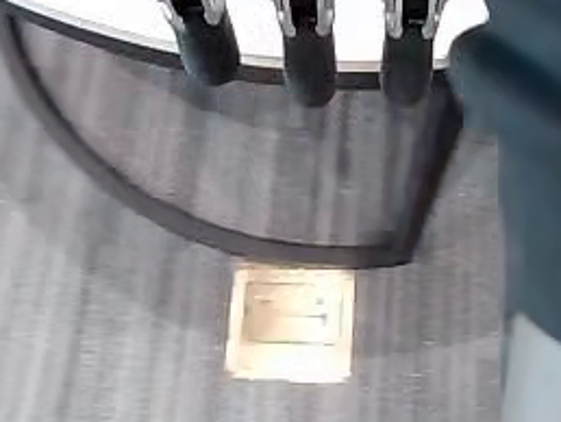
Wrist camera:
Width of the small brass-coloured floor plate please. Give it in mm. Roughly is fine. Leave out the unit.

127

